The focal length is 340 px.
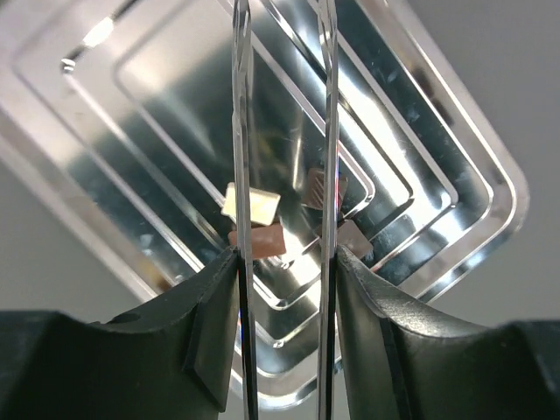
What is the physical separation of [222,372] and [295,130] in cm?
16.5

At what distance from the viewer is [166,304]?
8.4cm

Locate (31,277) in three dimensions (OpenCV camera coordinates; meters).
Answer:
(-0.180, 0.048, 0.240)

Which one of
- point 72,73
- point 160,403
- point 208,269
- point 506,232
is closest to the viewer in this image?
point 160,403

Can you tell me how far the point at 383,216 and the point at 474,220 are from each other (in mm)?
69

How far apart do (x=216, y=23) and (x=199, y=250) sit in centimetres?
15.2

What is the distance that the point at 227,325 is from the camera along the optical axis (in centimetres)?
11.5

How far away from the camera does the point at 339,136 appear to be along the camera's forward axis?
23.4cm

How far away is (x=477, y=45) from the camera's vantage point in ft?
0.745

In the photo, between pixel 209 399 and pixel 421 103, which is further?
pixel 421 103

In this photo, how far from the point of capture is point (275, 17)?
219 millimetres

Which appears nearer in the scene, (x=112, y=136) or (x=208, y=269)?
(x=208, y=269)

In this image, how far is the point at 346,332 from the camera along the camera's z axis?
4.48 inches

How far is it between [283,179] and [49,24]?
17.7 cm

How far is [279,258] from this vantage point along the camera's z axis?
247 millimetres

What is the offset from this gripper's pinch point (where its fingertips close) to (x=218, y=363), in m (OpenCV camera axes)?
(-0.021, 0.027, -0.048)

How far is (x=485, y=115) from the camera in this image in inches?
9.30

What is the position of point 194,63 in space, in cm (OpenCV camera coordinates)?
(-5.8, -9.6, 22.1)

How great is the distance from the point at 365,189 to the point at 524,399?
0.213 metres

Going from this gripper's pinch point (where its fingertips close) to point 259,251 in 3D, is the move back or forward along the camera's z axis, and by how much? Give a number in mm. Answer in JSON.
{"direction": "forward", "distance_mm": 78}

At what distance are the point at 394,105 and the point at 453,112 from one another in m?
0.041

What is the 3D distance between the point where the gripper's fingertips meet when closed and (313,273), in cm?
10.7

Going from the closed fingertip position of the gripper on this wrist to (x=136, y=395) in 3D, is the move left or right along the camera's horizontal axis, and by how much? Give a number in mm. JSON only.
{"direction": "left", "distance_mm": 25}

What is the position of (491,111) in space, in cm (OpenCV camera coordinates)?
(14.4, -6.9, 23.6)

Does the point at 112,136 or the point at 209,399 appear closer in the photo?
the point at 209,399

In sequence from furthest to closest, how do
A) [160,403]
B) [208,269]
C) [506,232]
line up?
1. [506,232]
2. [208,269]
3. [160,403]

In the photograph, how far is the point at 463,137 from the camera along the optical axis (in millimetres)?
236
